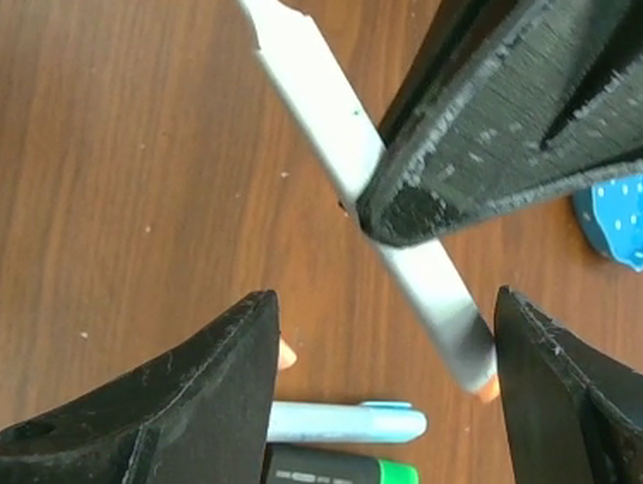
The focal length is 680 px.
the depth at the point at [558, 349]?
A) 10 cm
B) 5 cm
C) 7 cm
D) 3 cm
A
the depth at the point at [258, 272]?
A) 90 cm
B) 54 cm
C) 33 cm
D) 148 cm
C
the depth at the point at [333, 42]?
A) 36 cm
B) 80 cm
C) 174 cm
A
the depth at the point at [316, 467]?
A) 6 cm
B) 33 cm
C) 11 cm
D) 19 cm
B
